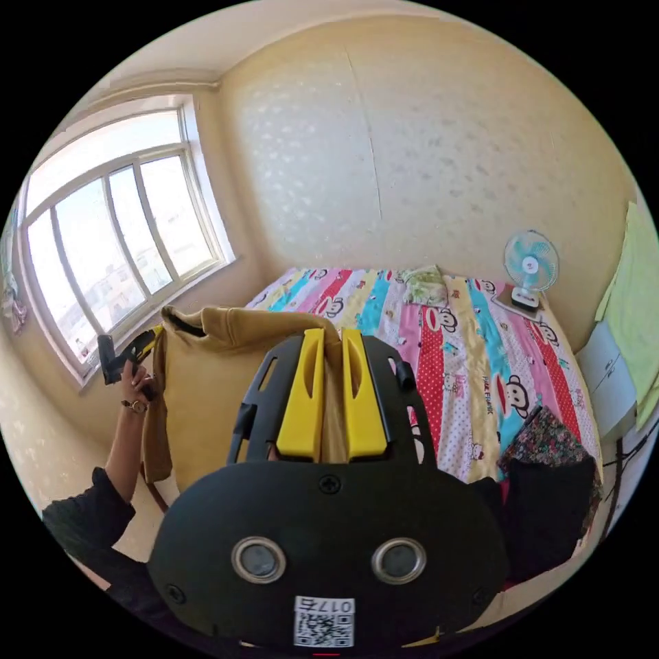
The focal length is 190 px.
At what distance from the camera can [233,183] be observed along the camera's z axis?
1.25 metres

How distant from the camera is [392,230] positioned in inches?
42.13

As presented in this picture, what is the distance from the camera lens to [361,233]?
1.19 m

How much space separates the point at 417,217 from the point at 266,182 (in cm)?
114.8

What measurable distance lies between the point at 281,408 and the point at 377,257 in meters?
1.35

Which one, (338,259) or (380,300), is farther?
(338,259)

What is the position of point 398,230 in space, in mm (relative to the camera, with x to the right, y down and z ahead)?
(443, -653, 1049)

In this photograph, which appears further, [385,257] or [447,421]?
[385,257]

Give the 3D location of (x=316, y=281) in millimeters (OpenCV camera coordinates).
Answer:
(-82, -386, 1344)

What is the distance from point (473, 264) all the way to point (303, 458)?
53.18 inches

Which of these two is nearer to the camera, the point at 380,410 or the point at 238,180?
the point at 380,410

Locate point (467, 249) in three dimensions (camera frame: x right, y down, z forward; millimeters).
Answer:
(834, -509, 899)

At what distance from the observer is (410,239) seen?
1.05 meters

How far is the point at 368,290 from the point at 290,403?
1100 millimetres

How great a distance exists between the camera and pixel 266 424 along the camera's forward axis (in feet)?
0.21

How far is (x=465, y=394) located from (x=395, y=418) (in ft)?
2.08

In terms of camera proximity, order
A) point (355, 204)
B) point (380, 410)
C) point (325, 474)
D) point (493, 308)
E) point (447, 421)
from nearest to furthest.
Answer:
1. point (325, 474)
2. point (380, 410)
3. point (447, 421)
4. point (493, 308)
5. point (355, 204)

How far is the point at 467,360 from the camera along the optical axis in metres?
0.60

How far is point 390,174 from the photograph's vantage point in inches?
32.92

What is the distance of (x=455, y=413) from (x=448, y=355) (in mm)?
240

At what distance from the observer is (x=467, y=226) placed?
813mm

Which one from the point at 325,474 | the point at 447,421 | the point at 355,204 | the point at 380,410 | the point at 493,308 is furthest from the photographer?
the point at 355,204

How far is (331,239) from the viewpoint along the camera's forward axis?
1328 millimetres
